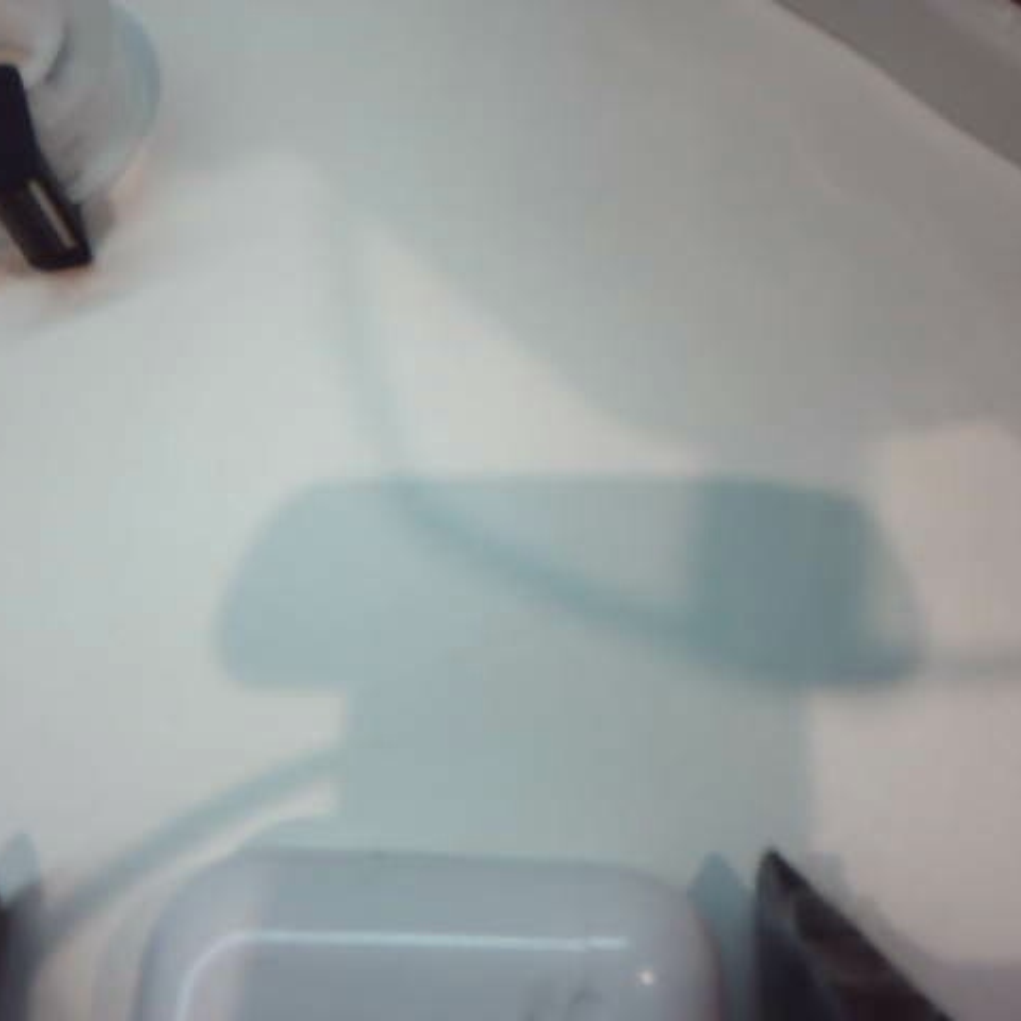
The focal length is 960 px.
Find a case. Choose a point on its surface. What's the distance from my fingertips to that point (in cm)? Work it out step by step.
Where the fingertips would meet: at (372, 900), depth ~ 9.5 cm
Case: at (430, 936), depth ~ 9.1 cm
Forward = object depth - fingertip depth = 9.1 - 9.5 = -0.4 cm
Right of the fingertips ~ 0.6 cm
Down from the fingertips ~ 0.2 cm
Total distance = sqrt(forward**2 + right**2 + down**2) = sqrt((-0.4)**2 + 0.6**2 + 0.2**2) = 0.7 cm
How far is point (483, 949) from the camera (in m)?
0.091
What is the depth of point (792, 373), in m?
0.116
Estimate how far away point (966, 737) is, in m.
0.104
